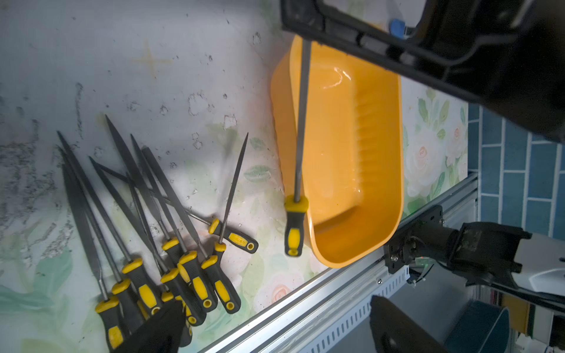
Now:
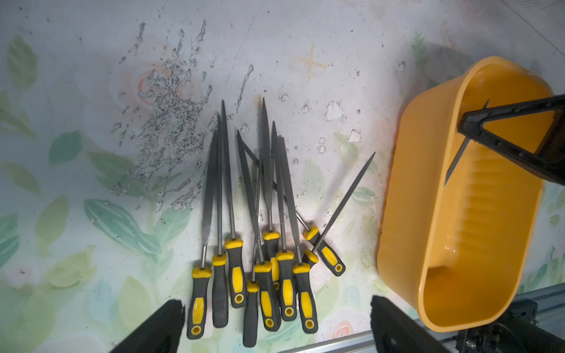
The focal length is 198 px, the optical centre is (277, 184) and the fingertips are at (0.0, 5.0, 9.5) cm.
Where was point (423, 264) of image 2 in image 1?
[309, 222]
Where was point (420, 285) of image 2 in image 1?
[311, 239]
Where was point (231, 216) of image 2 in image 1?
[118, 241]
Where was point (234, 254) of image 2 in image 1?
[135, 275]
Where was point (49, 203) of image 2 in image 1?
out of view
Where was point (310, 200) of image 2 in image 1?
[204, 196]
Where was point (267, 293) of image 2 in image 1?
[180, 296]
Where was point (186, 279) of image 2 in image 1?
[95, 316]
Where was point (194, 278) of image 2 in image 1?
[99, 312]
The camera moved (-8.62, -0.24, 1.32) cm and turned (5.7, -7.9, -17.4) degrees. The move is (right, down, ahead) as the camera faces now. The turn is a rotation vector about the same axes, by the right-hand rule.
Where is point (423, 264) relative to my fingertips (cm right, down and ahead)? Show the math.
Match in image 1: (309, 222)
Lens distortion: small
Corrected for the turn = (309, 222) rotated by (-5.7, 7.9, 17.4) degrees = (322, 257)
Parallax in x = 322 - 423 = -101 px
Pixels from centre = 322 - 277 = 45 px
Depth = (focal length * move right - pixels from centre * move ahead) / parallax = (198 * (-8.62) - 45 * 1.32) / (-101) = (-1706.76 - 59.4) / (-101) = -1766.16 / (-101) = 17.5 cm
Right of the camera ~ 13.0 cm
Down from the camera ~ 6.6 cm
Offset = (right, down, depth) - fingertips = (13.0, 6.6, 17.5) - (0.0, 5.0, 9.5) = (13.0, 1.6, 8.0) cm
Is that point where the fingertips would close? no
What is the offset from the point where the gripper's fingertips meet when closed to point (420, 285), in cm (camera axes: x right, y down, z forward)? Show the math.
Match in image 1: (311, 239)
Lens distortion: small
Corrected for the turn = (311, 239) rotated by (-5.7, 7.9, 17.4) degrees = (319, 275)
Parallax in x = 319 - 420 = -101 px
Pixels from centre = 319 - 277 = 42 px
Depth = (focal length * move right - pixels from centre * move ahead) / parallax = (198 * (-8.62) - 42 * 1.32) / (-101) = (-1706.76 - 55.44) / (-101) = -1762.2 / (-101) = 17.4 cm
Right of the camera ~ 12.6 cm
Down from the camera ~ 8.4 cm
Offset = (right, down, depth) - fingertips = (12.6, 8.4, 17.4) - (0.0, 5.0, 9.5) = (12.6, 3.4, 7.9) cm
Is that point where the fingertips would close? no
